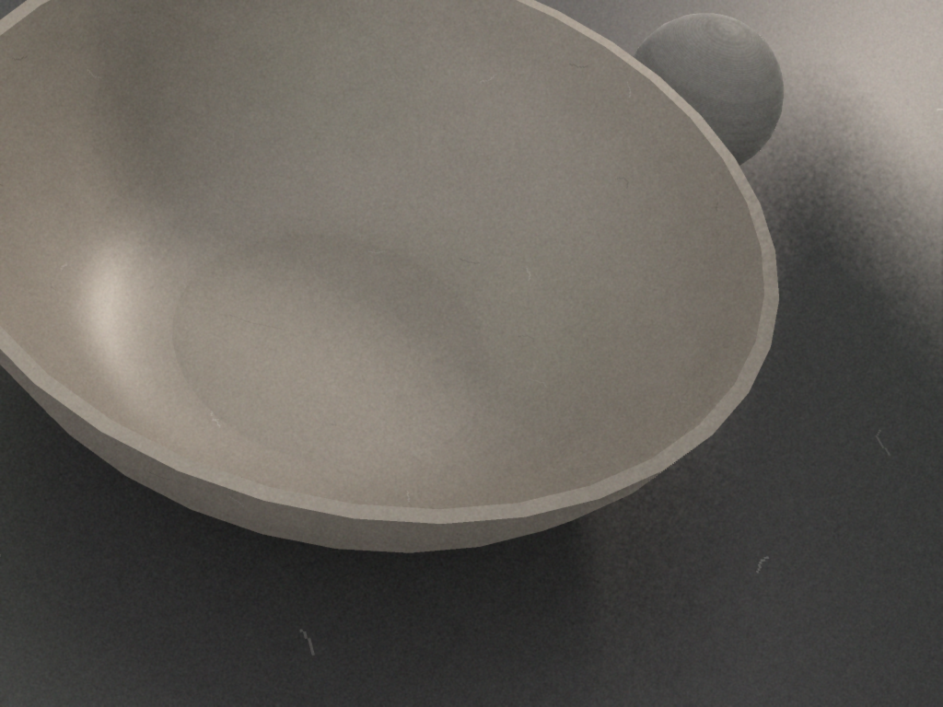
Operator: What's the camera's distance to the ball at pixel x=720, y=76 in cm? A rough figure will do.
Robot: 40 centimeters
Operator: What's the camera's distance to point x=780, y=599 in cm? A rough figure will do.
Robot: 34 centimeters
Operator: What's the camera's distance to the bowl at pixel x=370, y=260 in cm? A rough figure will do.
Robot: 38 centimeters
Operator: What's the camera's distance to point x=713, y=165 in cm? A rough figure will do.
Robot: 36 centimeters
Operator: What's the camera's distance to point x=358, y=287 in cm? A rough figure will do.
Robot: 37 centimeters
